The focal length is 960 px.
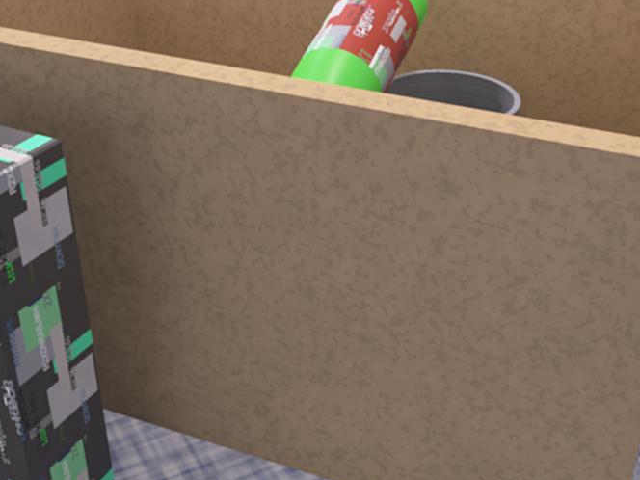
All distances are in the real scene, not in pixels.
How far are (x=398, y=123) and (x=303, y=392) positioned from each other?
0.421 ft

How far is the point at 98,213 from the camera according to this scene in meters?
0.38

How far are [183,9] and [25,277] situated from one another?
35.5 cm

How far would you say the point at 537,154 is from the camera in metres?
0.29

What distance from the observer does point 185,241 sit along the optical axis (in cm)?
37.1

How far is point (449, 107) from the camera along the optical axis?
1.017 ft

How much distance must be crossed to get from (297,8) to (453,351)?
1.004ft

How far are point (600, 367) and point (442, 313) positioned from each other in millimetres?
56

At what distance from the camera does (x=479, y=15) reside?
535 mm

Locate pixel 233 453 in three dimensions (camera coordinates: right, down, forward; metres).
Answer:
(-0.037, 0.092, 0.416)

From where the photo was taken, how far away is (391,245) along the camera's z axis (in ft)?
1.09

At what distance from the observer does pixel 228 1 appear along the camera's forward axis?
1.966 feet

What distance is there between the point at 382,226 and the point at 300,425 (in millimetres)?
107

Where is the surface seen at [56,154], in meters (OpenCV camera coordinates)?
(-0.081, -0.026, 0.297)

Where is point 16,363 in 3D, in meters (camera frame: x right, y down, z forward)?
(-0.095, 0.039, 0.304)

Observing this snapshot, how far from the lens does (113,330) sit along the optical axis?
1.355 ft

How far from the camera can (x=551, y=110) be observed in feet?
1.78

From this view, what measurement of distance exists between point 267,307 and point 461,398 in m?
0.08
